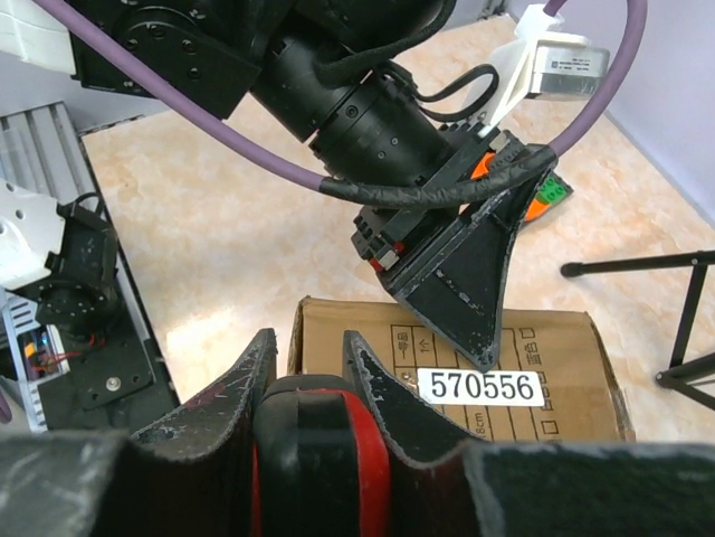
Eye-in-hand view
How much larger is the depth of the point at <162, 373> than that of the point at <525, 354>? A rough figure will do. Spell it out.
nineteen centimetres
Is the point at <225, 393> farther from the camera than the point at <111, 26>? Answer yes or no.
no
Estimate the camera's range to the point at <124, 242>. A rough figure will do. Spell it out.
fifty-four centimetres
distance from camera to the point at <150, 226>? A rough figure will do. Spell it out.
fifty-five centimetres
Range to the point at <277, 209>? A rough figure will do. Spell it out.
fifty-nine centimetres
how far away is the point at <277, 209> from the point at <525, 354>
A rough figure will do. Spell it out.
thirty-eight centimetres
